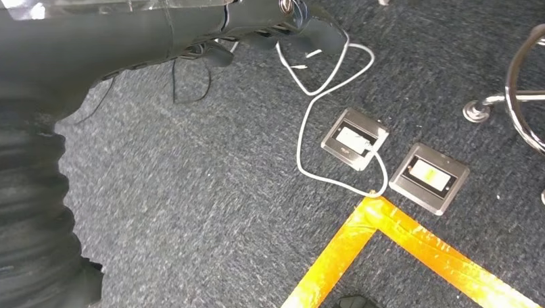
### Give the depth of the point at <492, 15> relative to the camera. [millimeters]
692

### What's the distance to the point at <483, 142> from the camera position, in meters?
0.628

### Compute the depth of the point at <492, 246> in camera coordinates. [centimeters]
57.6

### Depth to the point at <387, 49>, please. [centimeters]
75.3

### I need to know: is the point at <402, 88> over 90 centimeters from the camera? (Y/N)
N.

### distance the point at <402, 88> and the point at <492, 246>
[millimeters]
392

